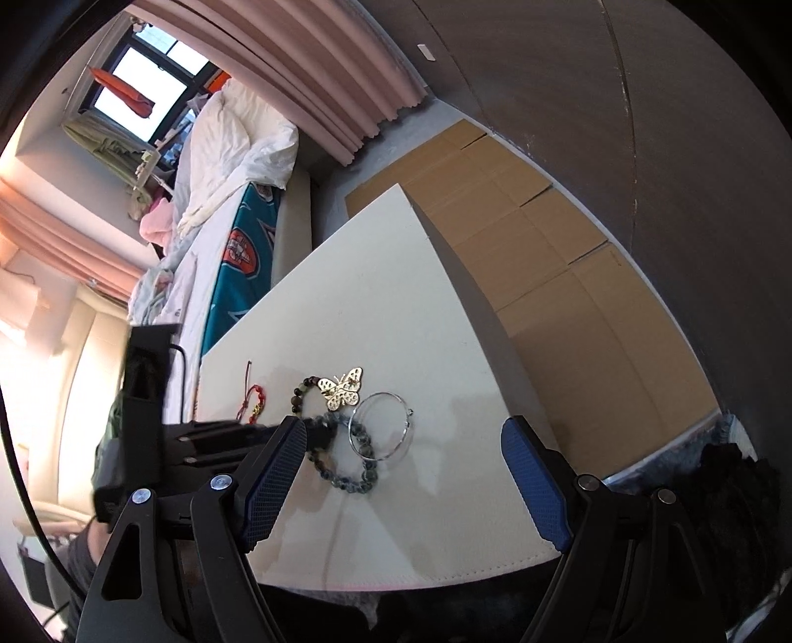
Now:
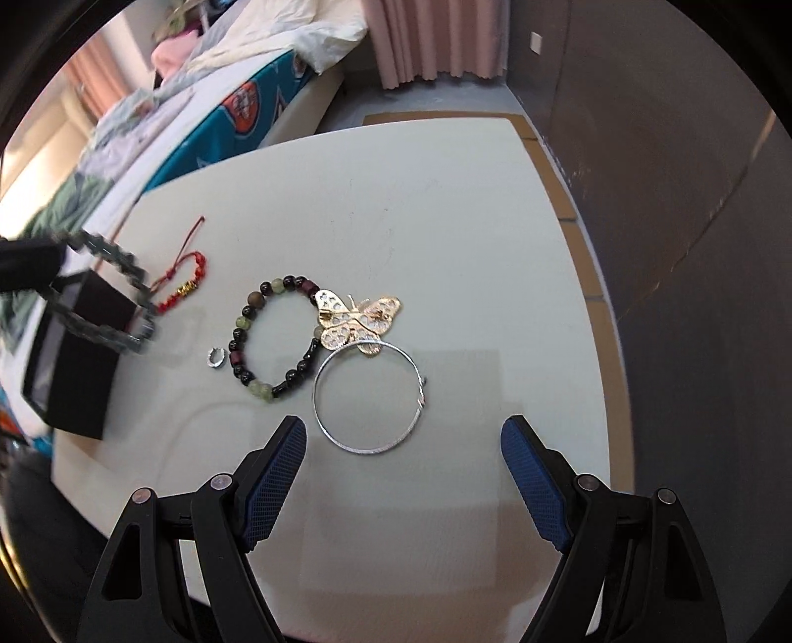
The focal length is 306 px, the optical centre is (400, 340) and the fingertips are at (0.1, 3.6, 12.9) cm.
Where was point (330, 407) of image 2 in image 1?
[355, 442]
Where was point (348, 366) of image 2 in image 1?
[346, 416]
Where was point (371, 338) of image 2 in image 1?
[352, 395]
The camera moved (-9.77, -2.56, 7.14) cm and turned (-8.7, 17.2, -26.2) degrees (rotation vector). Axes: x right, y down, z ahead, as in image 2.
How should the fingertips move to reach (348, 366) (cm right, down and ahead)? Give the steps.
In image 1: (346, 416)
Lens distortion: small
With the camera's turn undone = (346, 416) rotated by (8.7, -17.2, 26.2) degrees = (227, 319)
Parallax in x = 227 − 348 = -121 px
Pixels from centre = 227 − 400 = -173 px
Depth = (focal length × move right − pixels from centre × move ahead) ÷ parallax = (306 × (-9.77) − (-173) × 7.14) ÷ (-121) = (-2989.62 − (-1235.22)) ÷ (-121) = -1754.4 ÷ (-121) = 14.5 cm
Right of the camera = (x − centre x) × depth ÷ focal length = (348 − 400) × 14.5 ÷ 306 = -2.5 cm
Down from the camera = (y − centre y) × depth ÷ focal length = (366 − 340) × 14.5 ÷ 306 = 1.2 cm
From the fingertips = (right, down, depth) − fingertips = (-2.5, 1.2, 14.5) − (0.1, 3.6, 12.9) = (-2.6, -2.4, 1.6) cm
Between the fingers? no
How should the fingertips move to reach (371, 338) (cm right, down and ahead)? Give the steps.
In image 1: (352, 395)
Lens distortion: small
With the camera's turn undone = (352, 395) rotated by (8.7, -17.2, 26.2) degrees = (243, 301)
Parallax in x = 243 − 371 = -128 px
Pixels from centre = 243 − 400 = -157 px
Depth = (focal length × move right − pixels from centre × move ahead) ÷ parallax = (306 × (-9.77) − (-157) × 7.14) ÷ (-128) = (-2989.62 − (-1120.98)) ÷ (-128) = -1868.64 ÷ (-128) = 14.6 cm
Right of the camera = (x − centre x) × depth ÷ focal length = (371 − 400) × 14.6 ÷ 306 = -1.4 cm
Down from the camera = (y − centre y) × depth ÷ focal length = (338 − 340) × 14.6 ÷ 306 = -0.1 cm
From the fingertips = (right, down, depth) − fingertips = (-1.4, -0.1, 14.6) − (0.1, 3.6, 12.9) = (-1.5, -3.7, 1.7) cm
Between the fingers? no
